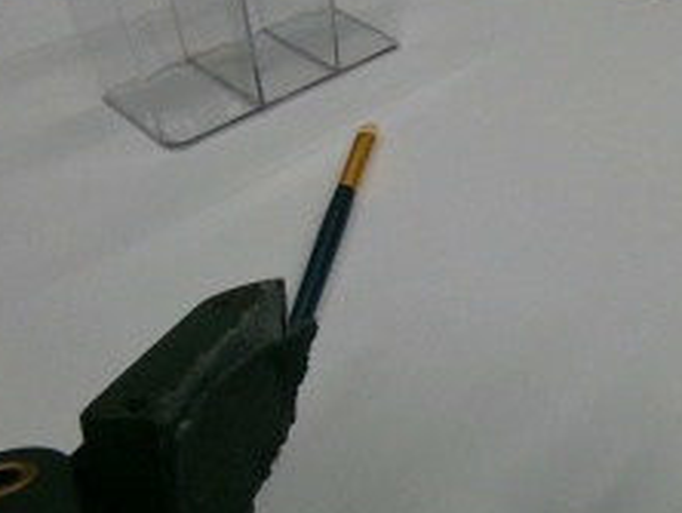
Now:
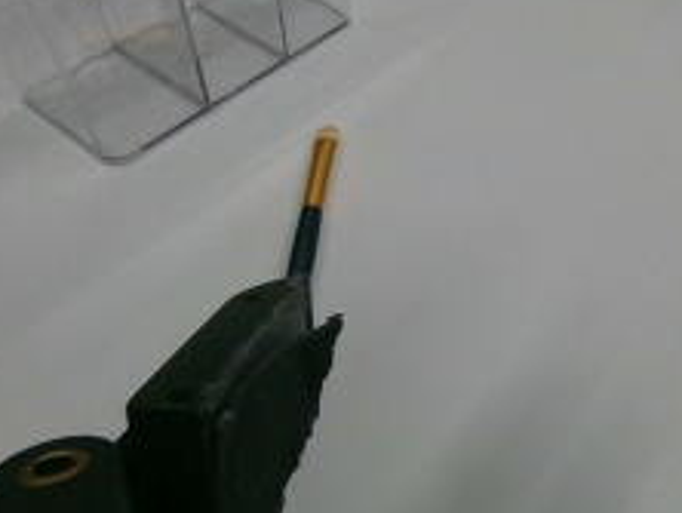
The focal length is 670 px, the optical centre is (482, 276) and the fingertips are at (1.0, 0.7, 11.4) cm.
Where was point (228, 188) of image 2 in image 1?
[271, 175]
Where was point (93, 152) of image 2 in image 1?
[156, 139]
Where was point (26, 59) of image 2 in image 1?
[111, 67]
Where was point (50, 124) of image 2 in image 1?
[122, 116]
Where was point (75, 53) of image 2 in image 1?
[153, 63]
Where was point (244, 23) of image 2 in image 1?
[303, 43]
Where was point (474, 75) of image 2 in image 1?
[512, 90]
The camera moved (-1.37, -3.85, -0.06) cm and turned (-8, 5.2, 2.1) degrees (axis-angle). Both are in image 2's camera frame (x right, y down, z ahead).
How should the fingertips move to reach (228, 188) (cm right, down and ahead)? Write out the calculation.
In image 1: (271, 175)
Lens distortion: small
Corrected for the turn = (271, 175) rotated by (8, -5.2, -2.1) degrees = (188, 81)
Shift in y = 81 - 188 = -107 px
Pixels from centre = 81 - 276 = -195 px
Depth = (focal length * move down - pixels from centre * move ahead) / shift = (670 * (-3.85) - (-195) * (-0.06)) / (-107) = (-2579.5 - 11.7) / (-107) = -2591.2 / (-107) = 24.2 cm
Right of the camera = (x - centre x) * depth / focal length = (228 - 482) * 24.2 / 670 = -9.2 cm
Down from the camera = (y - centre y) * depth / focal length = (188 - 276) * 24.2 / 670 = -3.2 cm
From the fingertips = (right, down, depth) - fingertips = (-9.2, -3.2, 24.2) - (1.0, 0.7, 11.4) = (-10.2, -3.9, 12.8) cm
Would the fingertips close on that exact spot? no
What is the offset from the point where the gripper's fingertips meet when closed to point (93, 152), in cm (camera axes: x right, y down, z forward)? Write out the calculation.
In image 1: (156, 139)
Lens distortion: small
Corrected for the turn = (156, 139) rotated by (8, -5.2, -2.1) degrees = (55, 42)
Shift in y = 42 - 152 = -110 px
Pixels from centre = 42 - 276 = -234 px
Depth = (focal length * move down - pixels from centre * move ahead) / shift = (670 * (-3.85) - (-234) * (-0.06)) / (-110) = (-2579.5 - 14.04) / (-110) = -2593.54 / (-110) = 23.6 cm
Right of the camera ≈ -13.9 cm
Down from the camera ≈ -4.4 cm
From the fingertips = (right, down, depth) - fingertips = (-13.9, -4.4, 23.6) - (1.0, 0.7, 11.4) = (-14.9, -5.1, 12.2) cm
Would the fingertips close on that exact spot? no
